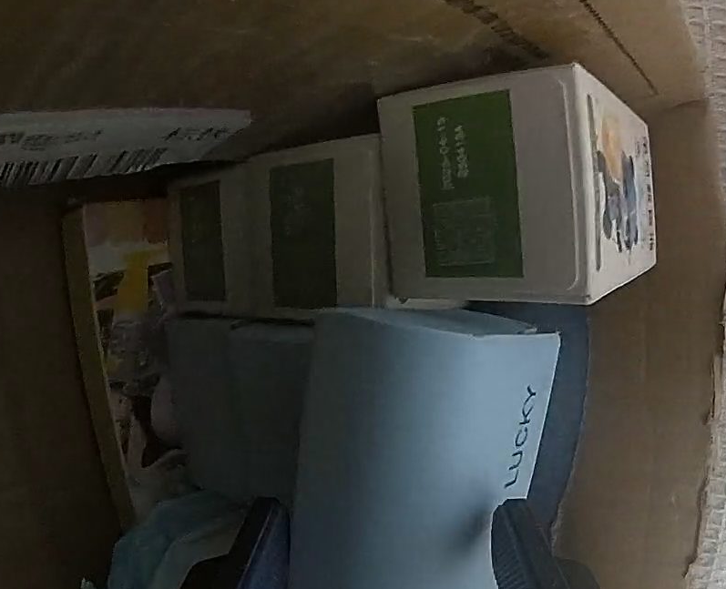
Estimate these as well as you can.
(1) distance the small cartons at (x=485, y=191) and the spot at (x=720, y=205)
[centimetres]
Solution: 12.2 cm
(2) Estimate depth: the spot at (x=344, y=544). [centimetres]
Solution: 10.0 cm
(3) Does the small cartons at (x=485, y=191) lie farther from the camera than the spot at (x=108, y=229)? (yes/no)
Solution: No
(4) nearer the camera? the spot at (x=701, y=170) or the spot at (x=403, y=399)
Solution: The spot at (x=403, y=399)
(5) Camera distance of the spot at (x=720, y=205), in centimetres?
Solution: 17.1 cm
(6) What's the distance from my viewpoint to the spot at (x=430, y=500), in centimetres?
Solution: 10.1 cm
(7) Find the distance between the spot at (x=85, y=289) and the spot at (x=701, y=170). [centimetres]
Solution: 20.4 cm
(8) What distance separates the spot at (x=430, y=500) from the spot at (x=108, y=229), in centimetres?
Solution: 11.1 cm
